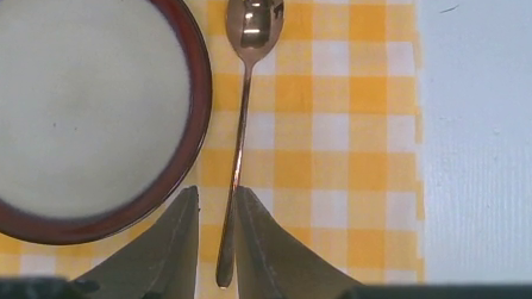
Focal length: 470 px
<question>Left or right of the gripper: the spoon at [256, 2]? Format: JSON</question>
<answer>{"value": "right"}</answer>
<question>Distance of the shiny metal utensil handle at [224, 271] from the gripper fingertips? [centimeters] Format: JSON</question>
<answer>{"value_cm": 17.8}</answer>
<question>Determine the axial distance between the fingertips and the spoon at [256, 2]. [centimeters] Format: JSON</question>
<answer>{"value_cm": 18.0}</answer>
